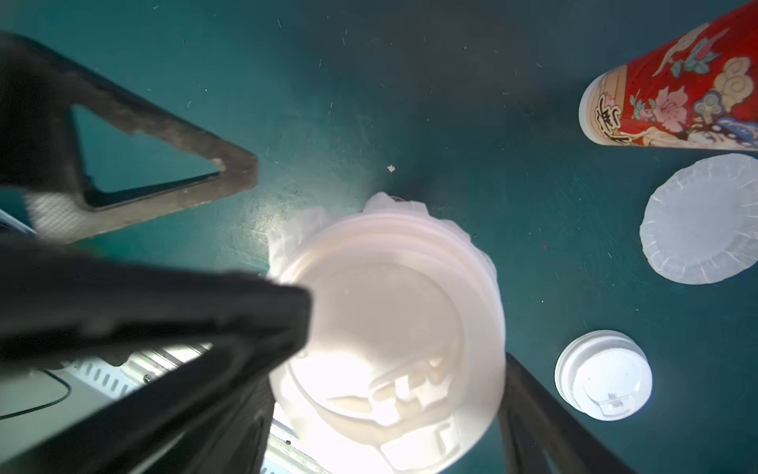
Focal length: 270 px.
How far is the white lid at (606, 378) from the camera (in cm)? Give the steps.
Real size ≈ 9.6 cm
Opposite edges: (570, 344), (639, 408)
Size in pixels = √((639 - 570)² + (408 - 344)²) = 94 px
Depth = focal length × real size / size in pixels = 270 × 9.6 / 94 = 27.6 cm
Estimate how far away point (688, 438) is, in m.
0.31
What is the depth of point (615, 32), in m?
0.23
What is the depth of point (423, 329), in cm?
8.7
